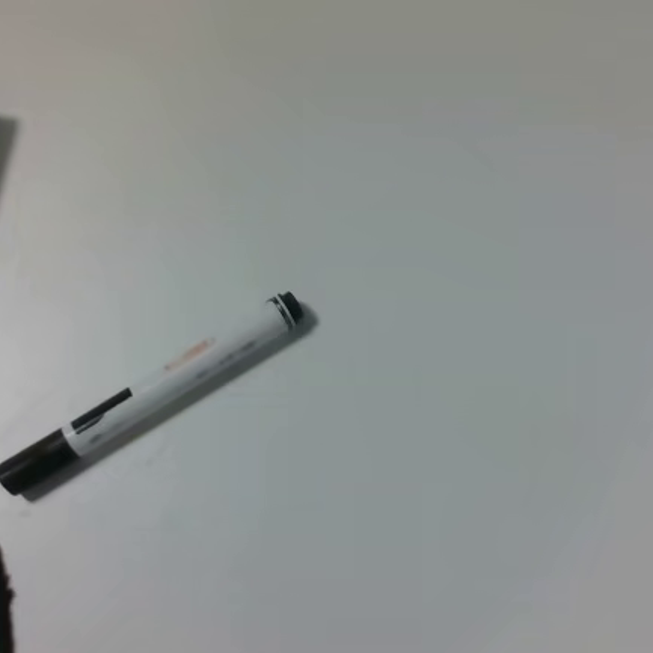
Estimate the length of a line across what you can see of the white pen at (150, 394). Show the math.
Physical span ≈ 14.3 cm
Opposite edges: (2, 485), (299, 303)
Apparent span = √((299 − 2)² + (485 − 303)²) = 348 px
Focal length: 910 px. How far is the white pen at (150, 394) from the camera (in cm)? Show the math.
Distance = focal length × physical span ÷ apparent span = 910 × 14.3 ÷ 348 = 37.4 cm
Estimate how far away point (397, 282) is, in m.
0.400
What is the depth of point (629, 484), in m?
0.368
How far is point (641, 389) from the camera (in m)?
0.379
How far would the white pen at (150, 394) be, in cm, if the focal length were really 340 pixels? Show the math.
Distance = focal length × physical span ÷ apparent span = 340 × 14.3 ÷ 348 = 14.0 cm
